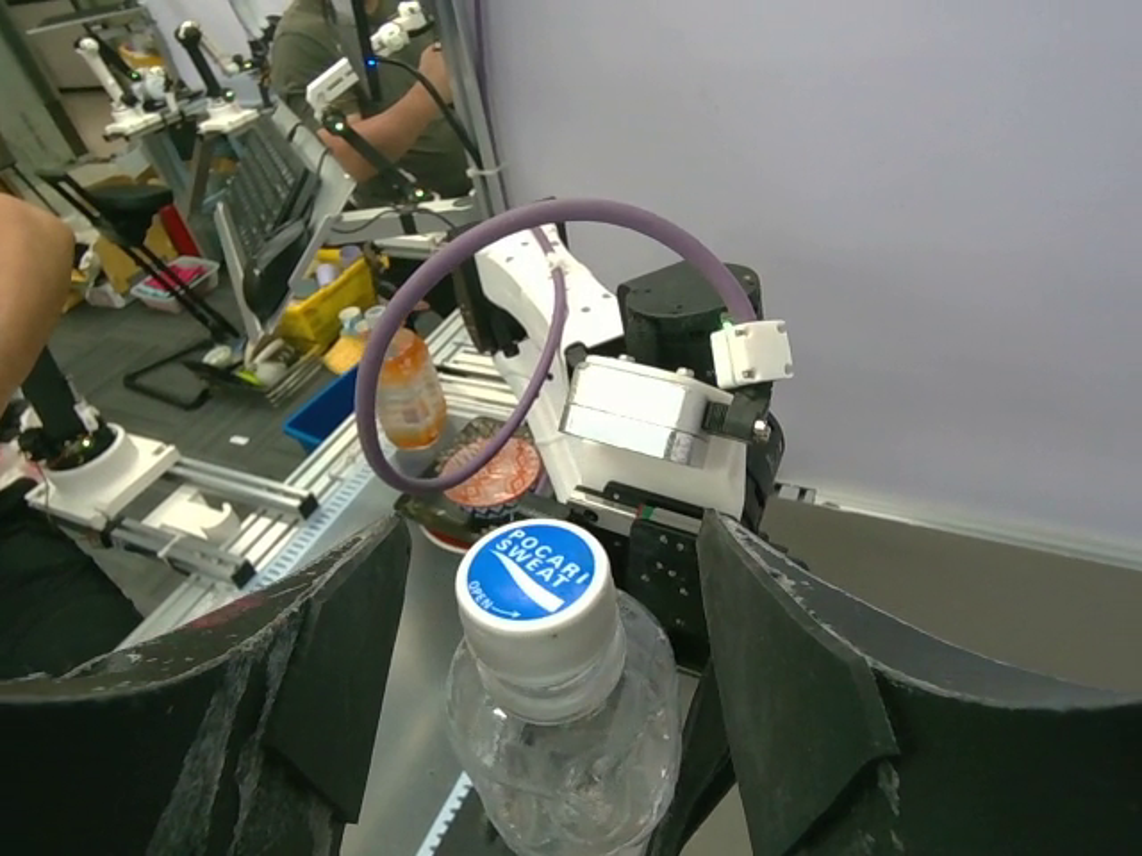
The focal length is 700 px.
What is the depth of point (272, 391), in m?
2.45
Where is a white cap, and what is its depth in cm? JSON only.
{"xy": [537, 598], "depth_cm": 12.5}
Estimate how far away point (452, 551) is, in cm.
83.5
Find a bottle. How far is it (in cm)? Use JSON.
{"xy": [564, 739], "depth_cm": 15.0}
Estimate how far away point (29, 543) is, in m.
0.95
